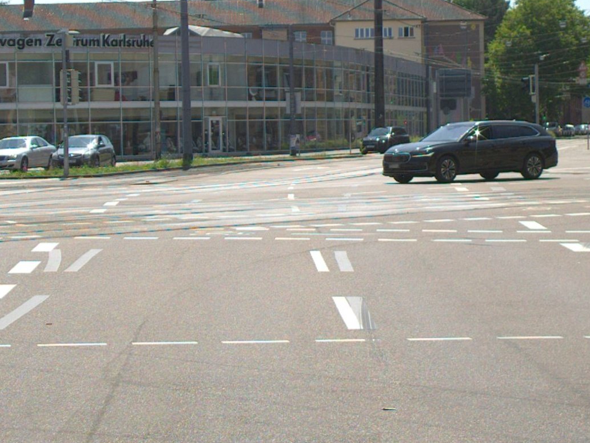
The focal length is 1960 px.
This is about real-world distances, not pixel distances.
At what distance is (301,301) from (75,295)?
224 cm

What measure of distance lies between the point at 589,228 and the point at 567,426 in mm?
18654

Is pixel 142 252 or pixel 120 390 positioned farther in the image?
pixel 142 252

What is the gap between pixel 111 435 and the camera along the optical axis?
10.1 metres

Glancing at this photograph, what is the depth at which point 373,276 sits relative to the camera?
21206mm

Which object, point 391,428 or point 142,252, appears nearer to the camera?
point 391,428

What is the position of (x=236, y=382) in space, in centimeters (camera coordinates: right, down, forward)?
(-37, 101, 1246)

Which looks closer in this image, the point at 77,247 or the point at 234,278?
the point at 234,278

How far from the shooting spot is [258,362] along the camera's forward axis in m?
13.6

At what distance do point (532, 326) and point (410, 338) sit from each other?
144cm

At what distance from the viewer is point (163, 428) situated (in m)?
10.4

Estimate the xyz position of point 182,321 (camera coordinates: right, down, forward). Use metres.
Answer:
(-0.95, 0.83, 16.49)

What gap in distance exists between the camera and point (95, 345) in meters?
14.7

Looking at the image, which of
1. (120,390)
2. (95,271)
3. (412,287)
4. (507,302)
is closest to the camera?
(120,390)

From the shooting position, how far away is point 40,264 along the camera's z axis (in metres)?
22.6

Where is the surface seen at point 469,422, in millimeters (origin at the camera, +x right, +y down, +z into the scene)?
(952, 1088, 10778)

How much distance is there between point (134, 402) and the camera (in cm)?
1139

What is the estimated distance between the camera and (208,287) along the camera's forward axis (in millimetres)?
19742

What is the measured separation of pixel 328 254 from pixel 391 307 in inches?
234

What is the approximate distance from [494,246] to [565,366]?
1204cm

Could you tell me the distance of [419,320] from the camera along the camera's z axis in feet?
55.0

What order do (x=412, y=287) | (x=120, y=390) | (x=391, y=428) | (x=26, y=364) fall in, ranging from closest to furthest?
(x=391, y=428), (x=120, y=390), (x=26, y=364), (x=412, y=287)

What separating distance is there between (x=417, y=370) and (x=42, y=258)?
1076 cm
